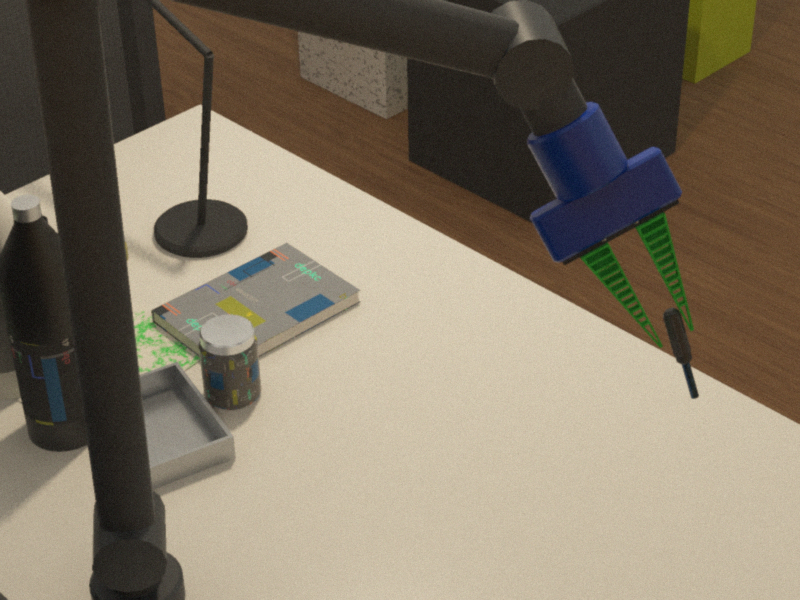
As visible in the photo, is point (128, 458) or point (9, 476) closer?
point (128, 458)

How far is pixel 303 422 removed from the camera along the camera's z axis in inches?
74.29

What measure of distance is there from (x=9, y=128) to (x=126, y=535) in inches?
44.50

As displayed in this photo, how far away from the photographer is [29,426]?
1848mm

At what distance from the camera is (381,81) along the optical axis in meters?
3.612

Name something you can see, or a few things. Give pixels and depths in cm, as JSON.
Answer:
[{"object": "tray", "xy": [181, 427], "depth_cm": 187.6}, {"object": "book", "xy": [262, 296], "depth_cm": 205.4}]

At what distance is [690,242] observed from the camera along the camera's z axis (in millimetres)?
3247

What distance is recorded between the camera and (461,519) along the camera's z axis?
1752 millimetres

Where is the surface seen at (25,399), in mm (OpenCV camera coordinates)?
(-422, 112, 1821)

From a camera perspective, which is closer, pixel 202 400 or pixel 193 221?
pixel 202 400

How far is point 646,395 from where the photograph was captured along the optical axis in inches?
75.43

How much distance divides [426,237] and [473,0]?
1079mm

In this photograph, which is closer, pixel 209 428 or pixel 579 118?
pixel 579 118

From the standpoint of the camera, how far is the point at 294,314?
202.2 cm

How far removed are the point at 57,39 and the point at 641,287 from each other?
201.7 centimetres

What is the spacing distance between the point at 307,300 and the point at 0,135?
2.405 ft

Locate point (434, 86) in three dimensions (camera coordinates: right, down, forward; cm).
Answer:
(7.1, -44.1, 334.2)

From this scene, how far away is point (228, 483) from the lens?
1805 mm
